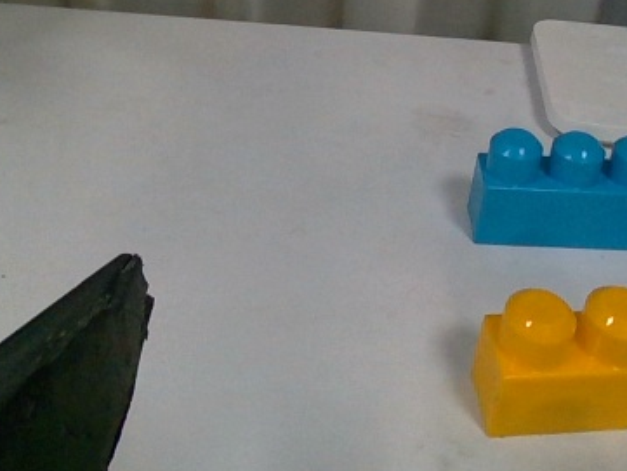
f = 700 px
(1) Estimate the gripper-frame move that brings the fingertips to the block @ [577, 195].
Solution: right: 0.100 m, down: 0.129 m, forward: 0.216 m
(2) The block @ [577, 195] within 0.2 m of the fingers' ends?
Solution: no
